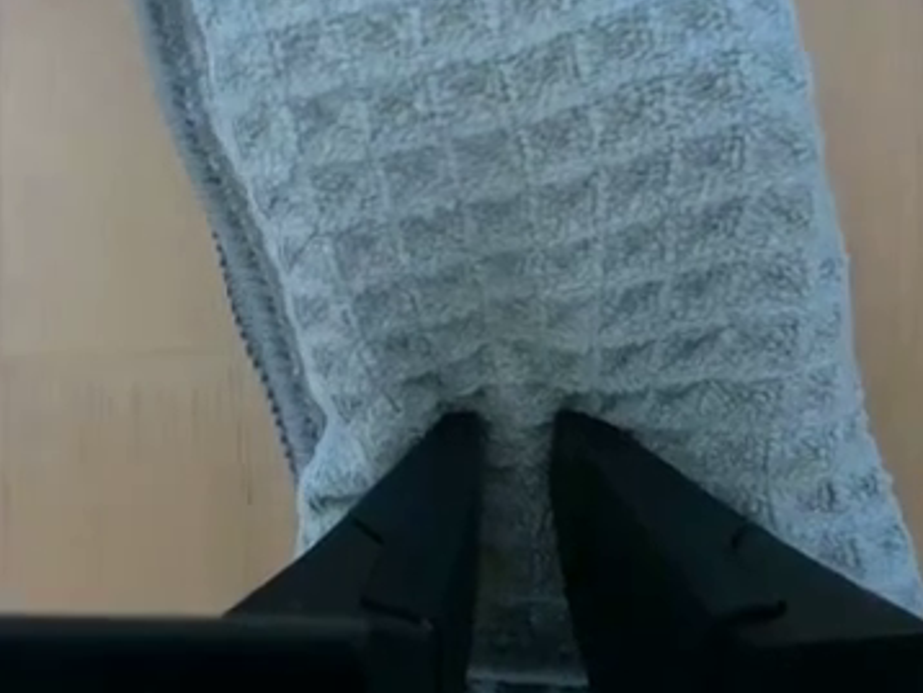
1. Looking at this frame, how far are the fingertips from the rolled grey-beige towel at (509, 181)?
3.8 cm
